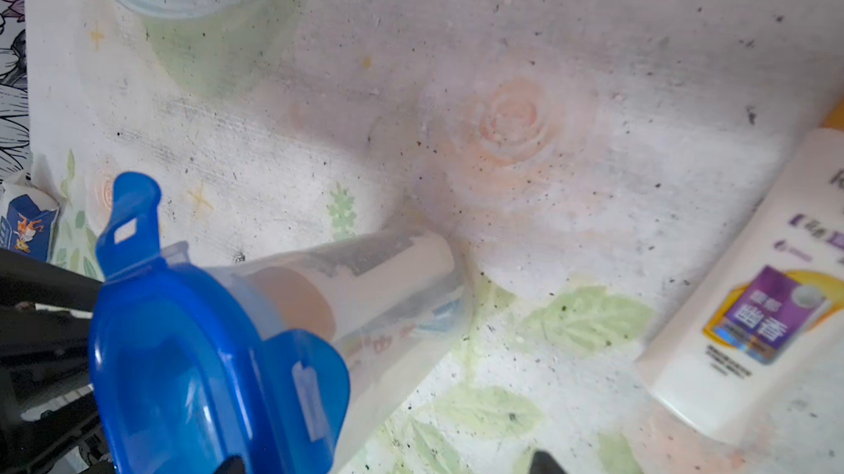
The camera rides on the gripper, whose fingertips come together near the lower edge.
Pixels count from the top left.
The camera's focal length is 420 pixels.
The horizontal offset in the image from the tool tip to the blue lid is 2 inches left.
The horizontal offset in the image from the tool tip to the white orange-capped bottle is 5 inches right.
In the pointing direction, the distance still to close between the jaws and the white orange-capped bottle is 2 inches.
